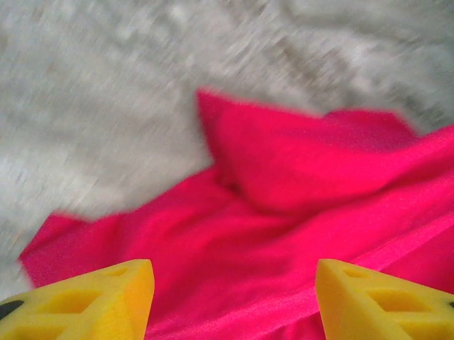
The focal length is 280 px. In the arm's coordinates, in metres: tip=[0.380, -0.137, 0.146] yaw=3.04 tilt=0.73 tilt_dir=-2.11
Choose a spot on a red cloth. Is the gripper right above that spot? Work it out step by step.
Red cloth: at (284, 212)
Spot straight below the gripper: (179, 250)
Gap right in the picture ≈ 0.073 m
Gap up in the picture ≈ 0.027 m
Picture right, in the arm's axes = (cos(yaw), sin(yaw)) = (cos(3.04), sin(3.04)) = (-0.995, 0.101)
Picture up, in the arm's axes = (-sin(yaw), cos(yaw)) = (-0.101, -0.995)
Move = gap right × picture right + gap up × picture up = 0.073 × (-0.995, 0.101) + 0.027 × (-0.101, -0.995) = (-0.075, -0.019) m
New position = tip + move = (0.380, -0.137) + (-0.075, -0.019) = (0.305, -0.156) m
Length of the move = √((-0.075)² + (-0.019)²) = 0.077 m
Lined up (within 0.02 m)? 0.077 ≥ 0.02, so no
